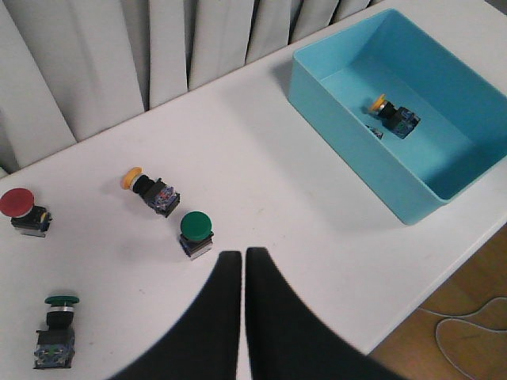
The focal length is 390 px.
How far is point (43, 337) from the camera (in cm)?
43.3
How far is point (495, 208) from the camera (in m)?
0.626
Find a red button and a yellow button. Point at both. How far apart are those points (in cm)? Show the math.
Red button: pixel (20, 210), depth: about 46.7 cm
Yellow button: pixel (148, 186), depth: about 55.0 cm
Offset in the image plane: about 13.2 cm
Depth offset = 55.0 - 46.7 = 8.3 cm
Straight-line distance = sqrt(offset in the image plane^2 + depth offset^2) = sqrt(13.2^2 + 8.3^2) = 15.6 cm
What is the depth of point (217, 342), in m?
0.068
